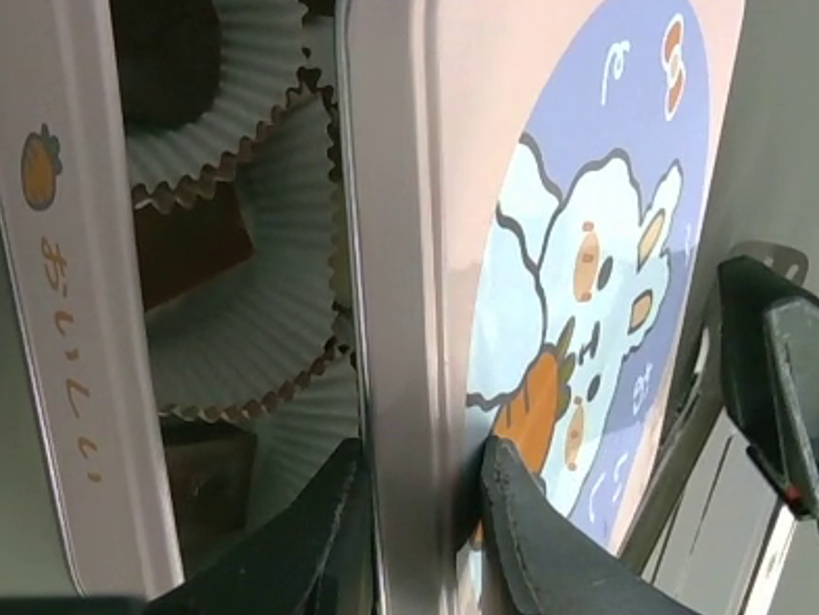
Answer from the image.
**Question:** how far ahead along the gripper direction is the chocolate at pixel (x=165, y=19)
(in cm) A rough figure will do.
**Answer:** 7 cm

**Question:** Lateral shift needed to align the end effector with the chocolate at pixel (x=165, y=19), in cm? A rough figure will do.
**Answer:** 5 cm left

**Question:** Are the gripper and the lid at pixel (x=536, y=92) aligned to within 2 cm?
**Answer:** no

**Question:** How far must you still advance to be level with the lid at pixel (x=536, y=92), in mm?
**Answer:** 37 mm

